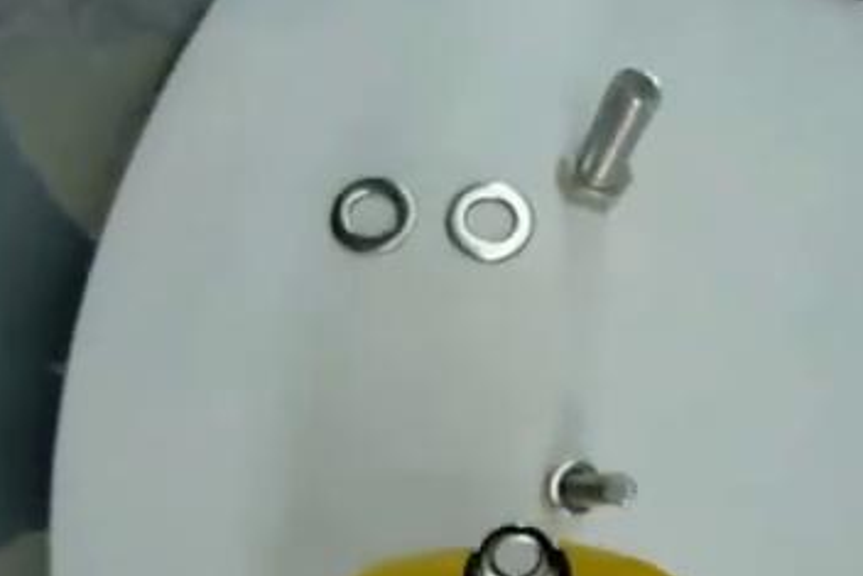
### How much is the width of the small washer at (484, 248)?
About 3.5 cm across.

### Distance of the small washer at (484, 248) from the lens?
About 21.0 cm.

